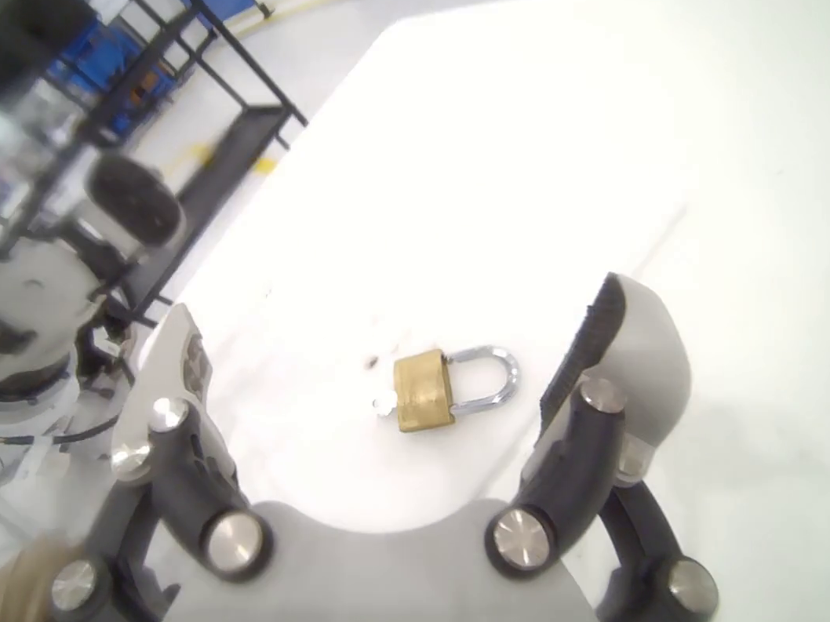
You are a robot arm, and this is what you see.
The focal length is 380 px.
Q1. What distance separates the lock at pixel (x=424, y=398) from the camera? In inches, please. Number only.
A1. 8.5

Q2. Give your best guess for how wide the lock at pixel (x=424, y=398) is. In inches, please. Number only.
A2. 1.6

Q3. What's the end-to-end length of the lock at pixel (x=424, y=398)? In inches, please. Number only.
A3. 3.7

